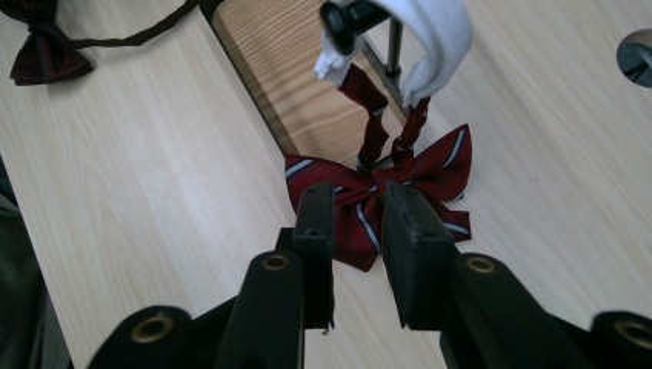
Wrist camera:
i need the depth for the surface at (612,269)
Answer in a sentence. The surface at (612,269) is at a depth of 0.240 m.
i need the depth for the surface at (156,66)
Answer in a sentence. The surface at (156,66) is at a depth of 0.296 m.
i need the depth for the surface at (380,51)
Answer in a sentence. The surface at (380,51) is at a depth of 0.278 m.
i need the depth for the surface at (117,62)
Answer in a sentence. The surface at (117,62) is at a depth of 0.301 m.
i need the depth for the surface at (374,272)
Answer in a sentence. The surface at (374,272) is at a depth of 0.258 m.
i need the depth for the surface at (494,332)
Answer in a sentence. The surface at (494,332) is at a depth of 0.053 m.
